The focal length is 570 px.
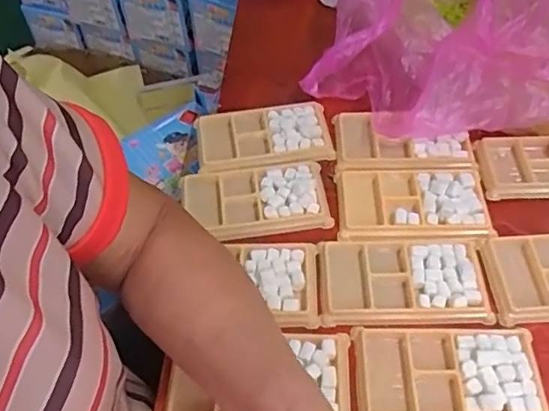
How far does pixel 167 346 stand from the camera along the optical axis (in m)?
0.360

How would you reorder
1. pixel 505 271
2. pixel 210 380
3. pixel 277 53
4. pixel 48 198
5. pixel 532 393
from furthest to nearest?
pixel 277 53 → pixel 505 271 → pixel 532 393 → pixel 210 380 → pixel 48 198

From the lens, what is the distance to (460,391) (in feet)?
1.373

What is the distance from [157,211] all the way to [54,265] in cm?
9.4

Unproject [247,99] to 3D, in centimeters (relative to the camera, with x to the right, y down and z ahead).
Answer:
(-2.9, -11.7, 63.4)

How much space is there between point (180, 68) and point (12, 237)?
1.046 m

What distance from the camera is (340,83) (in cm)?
64.1

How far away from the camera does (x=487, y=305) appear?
462 mm

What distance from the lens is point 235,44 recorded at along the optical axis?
0.711 m

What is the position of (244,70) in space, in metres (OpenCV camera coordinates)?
(-0.035, -0.158, 0.667)

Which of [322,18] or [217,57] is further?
[217,57]

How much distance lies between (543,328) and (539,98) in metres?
0.220

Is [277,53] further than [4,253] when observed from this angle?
Yes

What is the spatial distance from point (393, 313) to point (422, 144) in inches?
7.55

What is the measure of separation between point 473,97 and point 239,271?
332mm

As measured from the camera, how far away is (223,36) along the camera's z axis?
109.8 centimetres

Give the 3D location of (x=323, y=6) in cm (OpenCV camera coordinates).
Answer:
(6.4, -26.1, 74.9)

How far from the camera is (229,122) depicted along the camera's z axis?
610mm

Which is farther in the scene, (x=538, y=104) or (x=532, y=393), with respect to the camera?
(x=538, y=104)

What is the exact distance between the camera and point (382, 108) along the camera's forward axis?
1.988 feet

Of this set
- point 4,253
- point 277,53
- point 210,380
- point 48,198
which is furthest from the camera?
point 277,53

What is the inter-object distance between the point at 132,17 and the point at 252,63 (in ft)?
1.992

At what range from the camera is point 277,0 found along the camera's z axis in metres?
0.771
